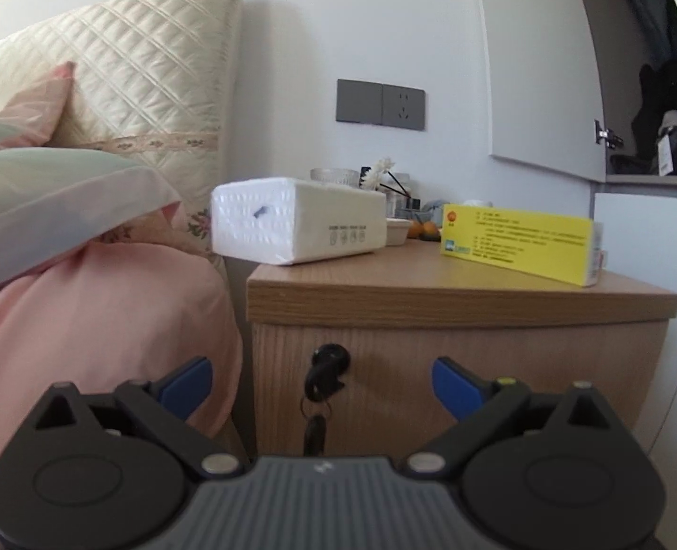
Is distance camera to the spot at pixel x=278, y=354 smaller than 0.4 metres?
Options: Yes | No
Yes

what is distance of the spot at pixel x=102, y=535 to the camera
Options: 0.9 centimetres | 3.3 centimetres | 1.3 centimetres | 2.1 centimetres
3.3 centimetres

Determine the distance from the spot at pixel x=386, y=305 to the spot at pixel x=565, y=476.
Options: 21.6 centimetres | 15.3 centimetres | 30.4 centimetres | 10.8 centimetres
15.3 centimetres

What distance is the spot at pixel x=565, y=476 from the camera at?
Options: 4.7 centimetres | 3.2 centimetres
4.7 centimetres

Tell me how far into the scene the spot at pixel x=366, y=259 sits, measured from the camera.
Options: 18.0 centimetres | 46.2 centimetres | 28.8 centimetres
28.8 centimetres

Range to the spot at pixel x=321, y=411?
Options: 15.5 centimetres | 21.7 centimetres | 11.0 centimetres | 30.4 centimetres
21.7 centimetres

